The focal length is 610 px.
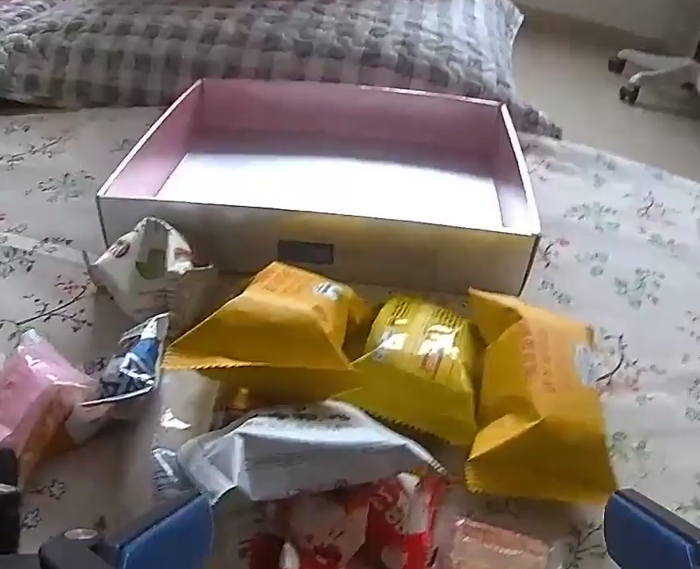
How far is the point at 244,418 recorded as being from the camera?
21.2 centimetres

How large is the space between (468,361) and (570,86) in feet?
5.518

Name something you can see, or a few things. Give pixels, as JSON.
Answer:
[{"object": "red candy packs", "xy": [360, 563]}]

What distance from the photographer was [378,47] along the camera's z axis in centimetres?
52.2

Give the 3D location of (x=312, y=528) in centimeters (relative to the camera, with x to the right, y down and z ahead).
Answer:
(-1.4, 8.1, 19.1)

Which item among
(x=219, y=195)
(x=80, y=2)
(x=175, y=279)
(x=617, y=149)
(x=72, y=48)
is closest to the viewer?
(x=175, y=279)

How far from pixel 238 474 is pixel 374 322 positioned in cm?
12.5

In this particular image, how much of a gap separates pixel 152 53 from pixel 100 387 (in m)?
0.396

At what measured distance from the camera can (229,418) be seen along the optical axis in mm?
251

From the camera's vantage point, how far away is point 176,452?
0.736 ft

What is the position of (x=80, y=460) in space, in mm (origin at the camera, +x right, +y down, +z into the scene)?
(-124, 76, 249)

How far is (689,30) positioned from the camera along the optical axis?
2084 millimetres

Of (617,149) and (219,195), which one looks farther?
(617,149)

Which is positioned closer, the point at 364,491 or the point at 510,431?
the point at 364,491

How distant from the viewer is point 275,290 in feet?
0.809

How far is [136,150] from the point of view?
1.233 ft

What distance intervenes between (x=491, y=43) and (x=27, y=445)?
59.1 cm

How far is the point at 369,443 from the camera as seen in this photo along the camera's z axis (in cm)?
19.4
